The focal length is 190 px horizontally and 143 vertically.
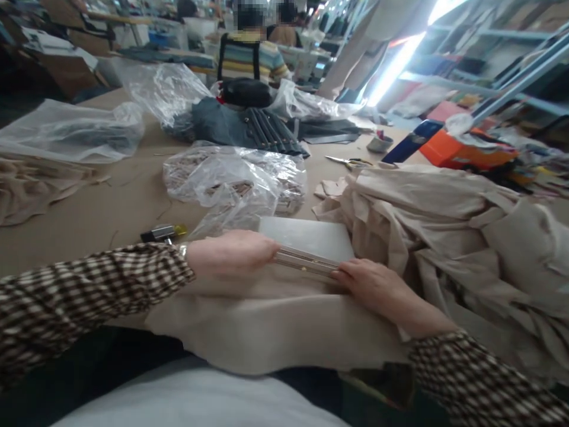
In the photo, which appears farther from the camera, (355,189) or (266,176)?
(355,189)

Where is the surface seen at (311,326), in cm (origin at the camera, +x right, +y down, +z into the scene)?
(3.5, 20.2, 25.0)

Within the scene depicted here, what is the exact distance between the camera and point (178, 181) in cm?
40.8

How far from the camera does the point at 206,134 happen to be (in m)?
0.56

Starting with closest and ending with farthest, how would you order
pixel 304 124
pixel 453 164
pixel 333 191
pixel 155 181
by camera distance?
pixel 155 181
pixel 333 191
pixel 304 124
pixel 453 164

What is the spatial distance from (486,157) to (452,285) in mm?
821

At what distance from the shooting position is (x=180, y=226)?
354mm

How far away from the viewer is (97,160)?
40.6cm

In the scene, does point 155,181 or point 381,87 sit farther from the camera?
point 381,87

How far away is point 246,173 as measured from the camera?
299mm

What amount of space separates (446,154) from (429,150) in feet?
0.22

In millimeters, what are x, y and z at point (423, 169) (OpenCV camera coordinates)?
(314, -133, 464)

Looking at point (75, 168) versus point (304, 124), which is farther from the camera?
point (304, 124)

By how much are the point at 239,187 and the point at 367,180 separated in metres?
0.30

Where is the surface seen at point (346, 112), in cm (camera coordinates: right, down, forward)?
(27.8, -61.9, 91.0)

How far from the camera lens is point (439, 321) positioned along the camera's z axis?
8.94 inches

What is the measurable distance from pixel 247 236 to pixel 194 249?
8.3cm

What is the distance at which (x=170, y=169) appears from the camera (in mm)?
422

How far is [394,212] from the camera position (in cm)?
39.4

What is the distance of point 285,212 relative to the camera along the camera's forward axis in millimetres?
460

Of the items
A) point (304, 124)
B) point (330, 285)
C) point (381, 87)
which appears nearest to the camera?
point (330, 285)

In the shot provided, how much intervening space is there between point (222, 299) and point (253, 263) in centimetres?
10.9

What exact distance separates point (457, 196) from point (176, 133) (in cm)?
72.3
